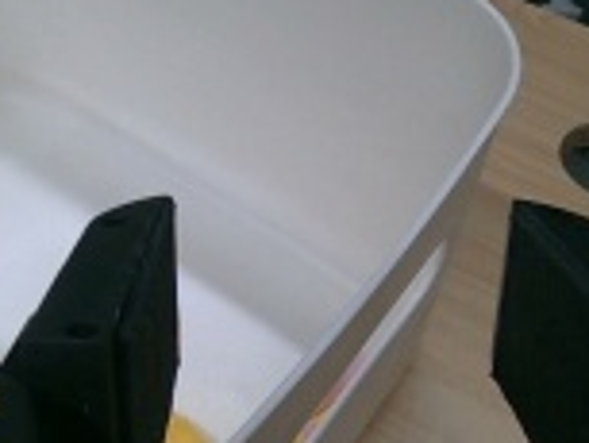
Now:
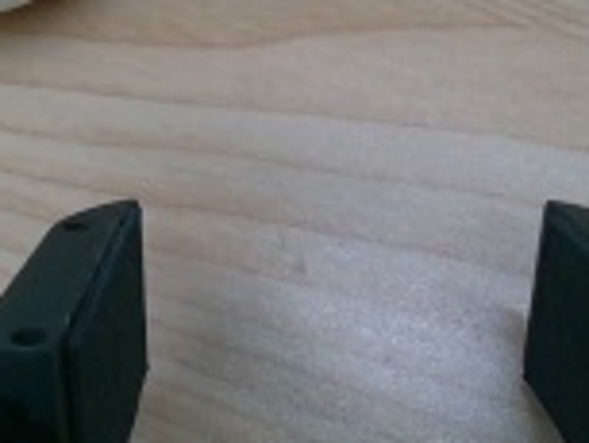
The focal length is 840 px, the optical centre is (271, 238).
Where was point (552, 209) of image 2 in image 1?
on the gripper
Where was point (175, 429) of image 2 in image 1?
out of view
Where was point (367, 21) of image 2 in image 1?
out of view
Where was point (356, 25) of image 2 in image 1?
out of view
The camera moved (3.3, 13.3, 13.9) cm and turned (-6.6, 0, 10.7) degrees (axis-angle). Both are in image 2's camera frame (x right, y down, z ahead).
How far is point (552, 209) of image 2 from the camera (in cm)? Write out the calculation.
Match in image 1: it moves with the camera, so can't triangulate
Depth ≈ 9.1 cm
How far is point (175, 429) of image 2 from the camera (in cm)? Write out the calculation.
Match in image 1: out of view, so can't triangulate
Depth ≈ 10.9 cm
